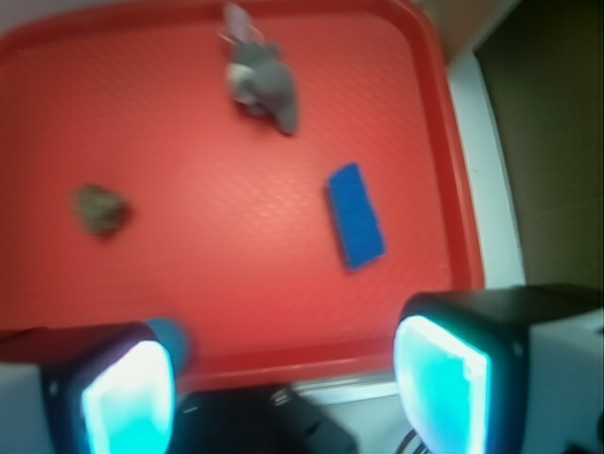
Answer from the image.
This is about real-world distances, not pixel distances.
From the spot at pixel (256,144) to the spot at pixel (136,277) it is 0.125m.
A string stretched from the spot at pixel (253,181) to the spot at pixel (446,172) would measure 0.144m.
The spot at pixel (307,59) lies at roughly 0.239m from the camera.
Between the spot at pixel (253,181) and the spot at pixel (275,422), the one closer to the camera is the spot at pixel (275,422).
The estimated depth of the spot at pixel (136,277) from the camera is 0.207m.
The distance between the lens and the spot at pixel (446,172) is 0.230m.
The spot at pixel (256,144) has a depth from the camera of 0.227m.
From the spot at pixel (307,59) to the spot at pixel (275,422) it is 0.255m.
